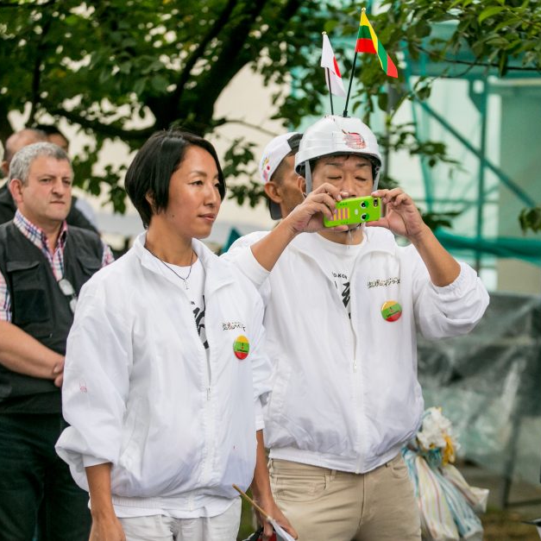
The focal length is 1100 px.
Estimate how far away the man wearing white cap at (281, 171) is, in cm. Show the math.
Endpoints: (281, 134), (280, 219)
True span ≈ 34.5 cm
Span in the image = √((281 − 280)² + (219 − 134)²) = 85 px
Distance from the camera = focal length × true span / span in the image = 1100 × 34.5 / 85 = 446.5 cm
